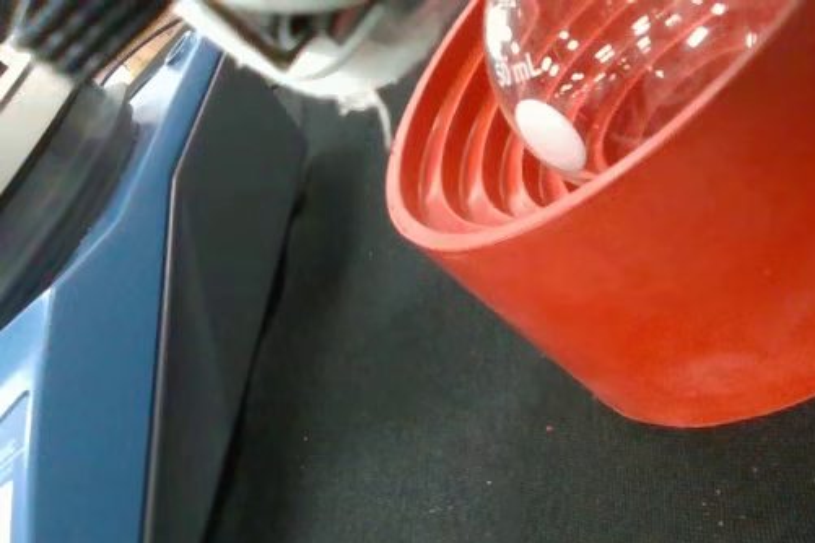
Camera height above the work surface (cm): 10.8
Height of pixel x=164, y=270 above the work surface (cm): 4.0
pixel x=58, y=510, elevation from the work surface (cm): 4.2
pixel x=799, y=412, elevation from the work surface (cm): 0.0
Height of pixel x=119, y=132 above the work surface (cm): 6.2
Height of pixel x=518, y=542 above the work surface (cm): 0.0
